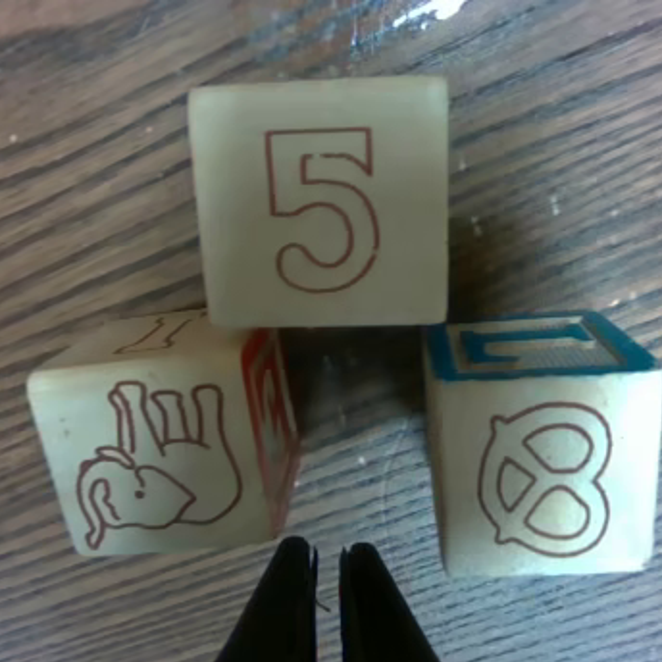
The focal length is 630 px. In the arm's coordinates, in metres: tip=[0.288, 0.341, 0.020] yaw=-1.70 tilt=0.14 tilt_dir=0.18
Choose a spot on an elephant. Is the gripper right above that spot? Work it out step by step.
Elephant: pixel (168, 453)
Going straight down, the gripper lands at: (350, 486)
Offset right in the picture: about -0.024 m
Offset up in the picture: about 0.022 m
Picture right, in the arm's axes = (cos(yaw), sin(yaw)) = (cos(-1.70), sin(-1.70)) = (-0.129, -0.992)
Picture up, in the arm's axes = (-sin(yaw), cos(yaw)) = (0.992, -0.129)
Move = offset right * picture right + offset up * picture up = -0.024 * (-0.129, -0.992) + 0.022 * (0.992, -0.129) = (0.025, 0.021) m
Goal = tip + move = (0.288, 0.341) + (0.025, 0.021) = (0.313, 0.362) m
Distance to move = sqrt(0.025^2 + 0.021^2) = 0.033 m
Lined up (within 0.02 m)? 0.033 >= 0.02, so no
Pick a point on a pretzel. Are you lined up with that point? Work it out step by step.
Pretzel: pixel (543, 462)
Going straight down, the gripper lands at: (350, 486)
Offset right in the picture: about 0.026 m
Offset up in the picture: about 0.023 m
Picture right, in the arm's axes = (cos(yaw), sin(yaw)) = (cos(-1.70), sin(-1.70)) = (-0.129, -0.992)
Picture up, in the arm's axes = (-sin(yaw), cos(yaw)) = (0.992, -0.129)
Move = offset right * picture right + offset up * picture up = 0.026 * (-0.129, -0.992) + 0.023 * (0.992, -0.129) = (0.019, -0.029) m
Goal = tip + move = (0.288, 0.341) + (0.019, -0.029) = (0.307, 0.312) m
Distance to move = sqrt(0.019^2 + (-0.029)^2) = 0.035 m
Lined up (within 0.02 m)? 0.035 >= 0.02, so no
